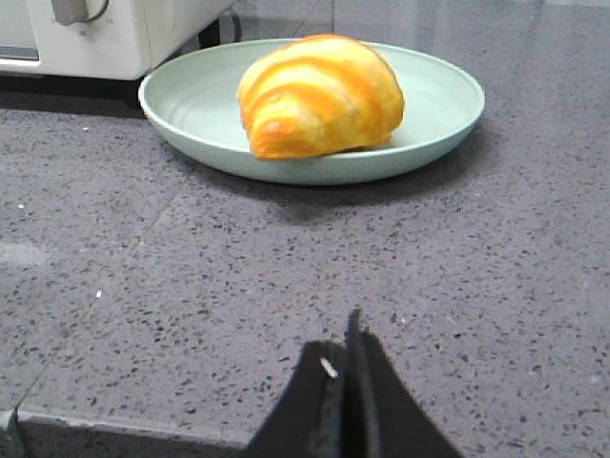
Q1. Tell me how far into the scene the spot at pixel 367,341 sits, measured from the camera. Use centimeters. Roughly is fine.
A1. 11 centimeters

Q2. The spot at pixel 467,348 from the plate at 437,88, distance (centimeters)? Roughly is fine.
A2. 23 centimeters

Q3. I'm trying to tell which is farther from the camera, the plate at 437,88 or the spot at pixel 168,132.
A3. The plate at 437,88

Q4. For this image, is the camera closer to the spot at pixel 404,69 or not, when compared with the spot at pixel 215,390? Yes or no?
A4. No

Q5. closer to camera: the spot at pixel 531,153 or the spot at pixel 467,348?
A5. The spot at pixel 467,348

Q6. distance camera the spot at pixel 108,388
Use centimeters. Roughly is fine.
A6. 20 centimeters

